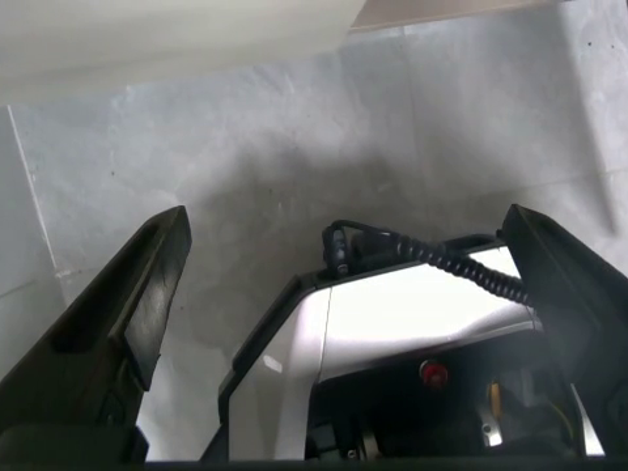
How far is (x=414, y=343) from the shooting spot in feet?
1.41

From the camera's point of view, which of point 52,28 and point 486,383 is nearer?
point 52,28

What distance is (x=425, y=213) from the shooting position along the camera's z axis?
2.143 feet

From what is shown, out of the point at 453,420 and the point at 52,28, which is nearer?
the point at 52,28

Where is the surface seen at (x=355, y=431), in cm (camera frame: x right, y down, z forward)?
(4.7, 22.3, 48.2)

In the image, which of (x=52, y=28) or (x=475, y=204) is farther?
(x=475, y=204)

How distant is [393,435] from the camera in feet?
1.60

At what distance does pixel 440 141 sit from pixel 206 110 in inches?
13.34

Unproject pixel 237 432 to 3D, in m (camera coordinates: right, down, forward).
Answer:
(-0.081, 0.207, 0.445)

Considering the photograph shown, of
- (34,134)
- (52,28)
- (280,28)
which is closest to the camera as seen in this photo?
(52,28)

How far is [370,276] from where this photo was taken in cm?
40.5

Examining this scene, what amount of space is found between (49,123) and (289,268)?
382 millimetres

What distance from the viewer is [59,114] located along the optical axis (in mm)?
562

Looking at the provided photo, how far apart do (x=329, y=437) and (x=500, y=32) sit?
0.59 metres

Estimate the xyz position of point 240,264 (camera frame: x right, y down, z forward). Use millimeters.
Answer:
(-111, 44, 642)

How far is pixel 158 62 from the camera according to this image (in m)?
0.41

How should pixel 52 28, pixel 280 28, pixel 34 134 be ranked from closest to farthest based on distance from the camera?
pixel 52 28, pixel 280 28, pixel 34 134

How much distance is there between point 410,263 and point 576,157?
432mm

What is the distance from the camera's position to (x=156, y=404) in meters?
0.69

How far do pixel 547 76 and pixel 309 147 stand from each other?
14.51 inches

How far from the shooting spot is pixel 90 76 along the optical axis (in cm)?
41.0

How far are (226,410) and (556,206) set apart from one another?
58.7cm

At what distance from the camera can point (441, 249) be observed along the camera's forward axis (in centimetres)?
41.2
